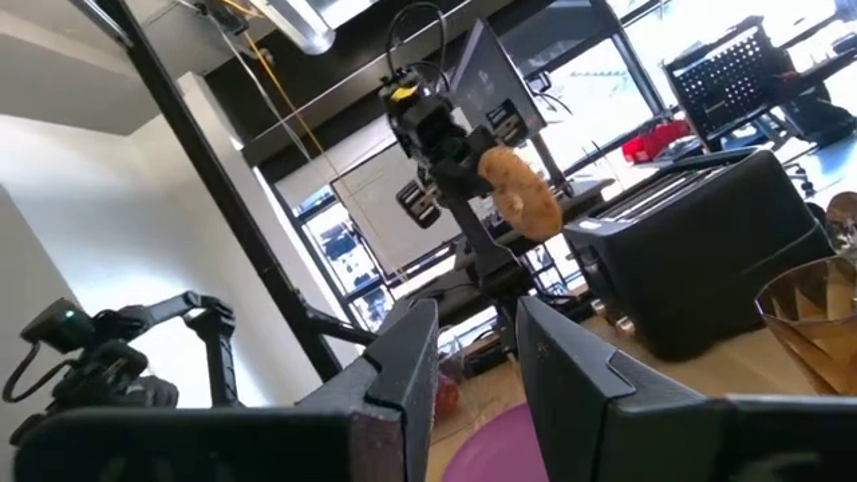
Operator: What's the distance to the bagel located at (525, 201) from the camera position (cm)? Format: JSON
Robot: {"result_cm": 41.1}
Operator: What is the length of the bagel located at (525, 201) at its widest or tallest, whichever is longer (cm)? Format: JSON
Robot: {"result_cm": 11.1}
